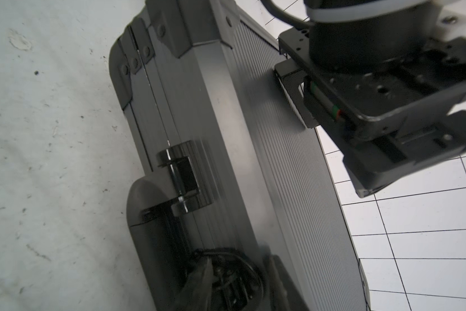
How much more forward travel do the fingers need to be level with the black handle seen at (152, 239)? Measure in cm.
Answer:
1.9 centimeters
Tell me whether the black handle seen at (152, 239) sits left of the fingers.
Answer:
yes
